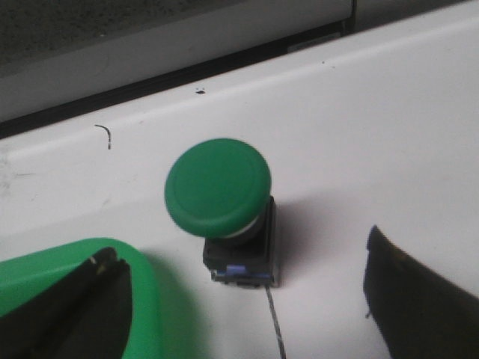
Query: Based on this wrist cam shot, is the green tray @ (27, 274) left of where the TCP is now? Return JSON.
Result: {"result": true}
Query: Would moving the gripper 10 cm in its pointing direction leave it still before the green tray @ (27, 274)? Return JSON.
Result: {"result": false}
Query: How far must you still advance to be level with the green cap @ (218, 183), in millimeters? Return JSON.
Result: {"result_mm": 18}
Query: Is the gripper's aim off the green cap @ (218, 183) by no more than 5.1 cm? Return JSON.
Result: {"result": true}
